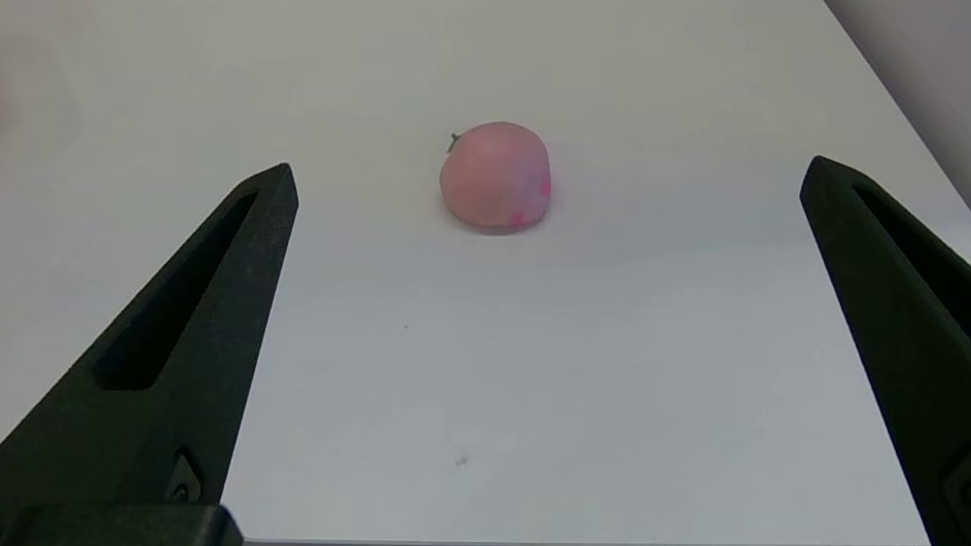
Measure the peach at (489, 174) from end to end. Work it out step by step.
Real size ~ 5.9 cm
Opposite edges: (439, 174), (549, 174)
Size in the image = 549 - 439 = 110 px
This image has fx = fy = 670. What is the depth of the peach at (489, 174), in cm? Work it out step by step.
Distance = focal length * real size / size in the image = 670 * 5.9 / 110 = 35.9 cm
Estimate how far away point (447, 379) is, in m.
0.304
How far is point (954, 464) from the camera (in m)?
0.078
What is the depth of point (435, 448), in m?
0.280
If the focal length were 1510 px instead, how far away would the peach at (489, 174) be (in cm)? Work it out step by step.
Distance = focal length * real size / size in the image = 1510 * 5.9 / 110 = 81.0 cm
